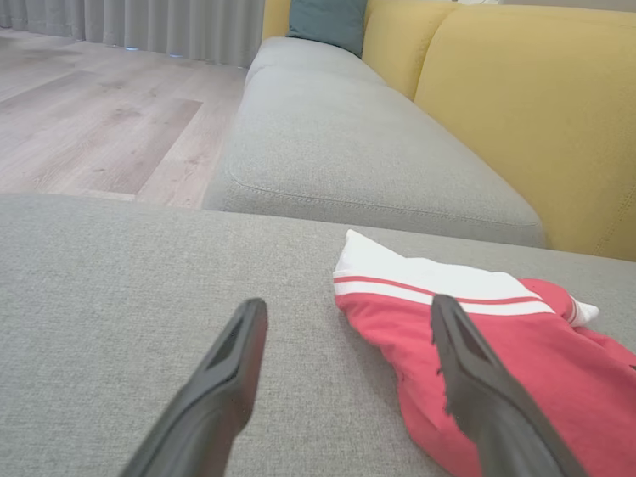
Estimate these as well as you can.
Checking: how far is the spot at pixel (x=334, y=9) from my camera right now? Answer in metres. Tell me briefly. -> 2.51 m.
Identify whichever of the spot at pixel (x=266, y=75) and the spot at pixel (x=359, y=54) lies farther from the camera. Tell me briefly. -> It's the spot at pixel (x=359, y=54).
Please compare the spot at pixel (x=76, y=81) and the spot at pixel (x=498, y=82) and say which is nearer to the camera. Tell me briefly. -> The spot at pixel (x=498, y=82) sits closer.
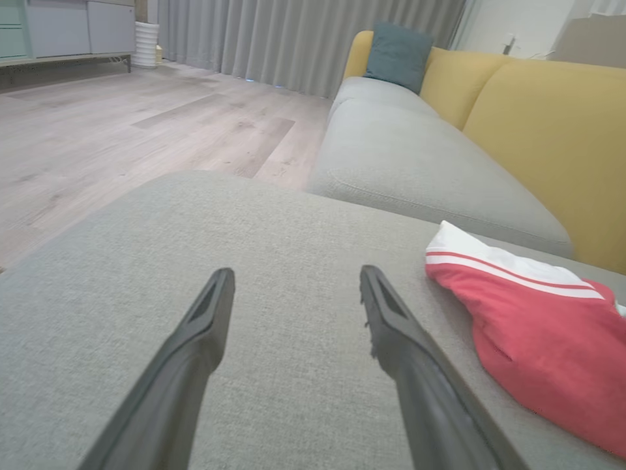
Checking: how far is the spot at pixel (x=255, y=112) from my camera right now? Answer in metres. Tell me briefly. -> 2.34 m.
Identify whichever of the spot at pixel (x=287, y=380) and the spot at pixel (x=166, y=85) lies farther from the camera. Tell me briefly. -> It's the spot at pixel (x=166, y=85).
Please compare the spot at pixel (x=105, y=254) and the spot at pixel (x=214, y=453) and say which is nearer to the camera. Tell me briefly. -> The spot at pixel (x=214, y=453) sits closer.
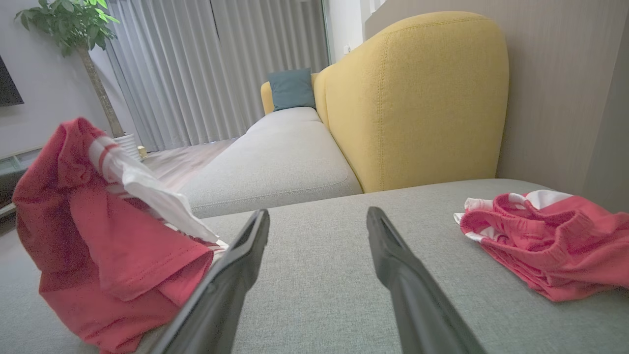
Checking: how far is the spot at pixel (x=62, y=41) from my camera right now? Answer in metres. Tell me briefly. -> 2.39 m.
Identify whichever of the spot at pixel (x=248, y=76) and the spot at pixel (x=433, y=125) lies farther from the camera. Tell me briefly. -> It's the spot at pixel (x=248, y=76).
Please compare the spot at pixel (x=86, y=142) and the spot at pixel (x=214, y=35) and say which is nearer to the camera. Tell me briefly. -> The spot at pixel (x=86, y=142) sits closer.
